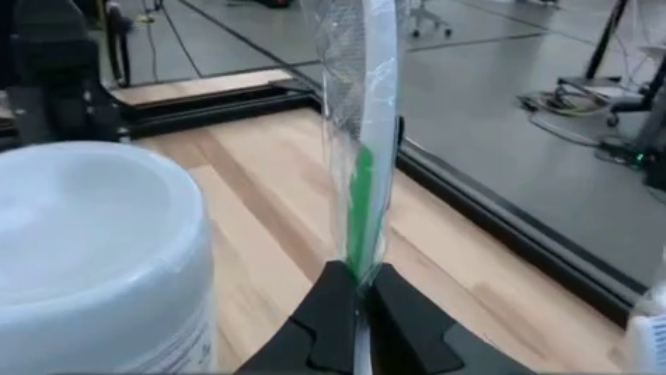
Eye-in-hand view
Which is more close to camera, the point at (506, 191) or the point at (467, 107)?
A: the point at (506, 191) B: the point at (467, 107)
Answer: A
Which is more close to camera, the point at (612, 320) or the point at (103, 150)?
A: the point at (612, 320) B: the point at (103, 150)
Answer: B
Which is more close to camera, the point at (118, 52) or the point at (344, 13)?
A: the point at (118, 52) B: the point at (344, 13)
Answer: B
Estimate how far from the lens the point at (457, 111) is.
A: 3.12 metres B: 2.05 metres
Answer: A
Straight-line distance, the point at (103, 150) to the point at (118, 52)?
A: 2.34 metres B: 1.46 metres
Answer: B
